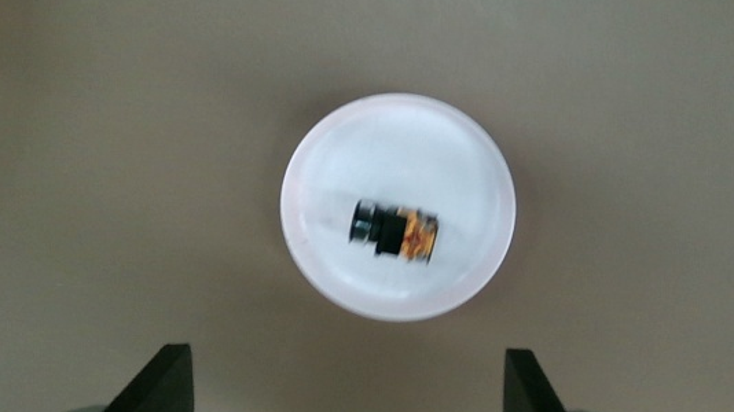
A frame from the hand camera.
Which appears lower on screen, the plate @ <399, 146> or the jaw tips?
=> the jaw tips
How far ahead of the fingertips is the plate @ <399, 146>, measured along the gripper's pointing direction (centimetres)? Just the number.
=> 26
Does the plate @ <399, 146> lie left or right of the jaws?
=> right
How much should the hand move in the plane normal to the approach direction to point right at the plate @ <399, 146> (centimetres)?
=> 2 right and 5 up
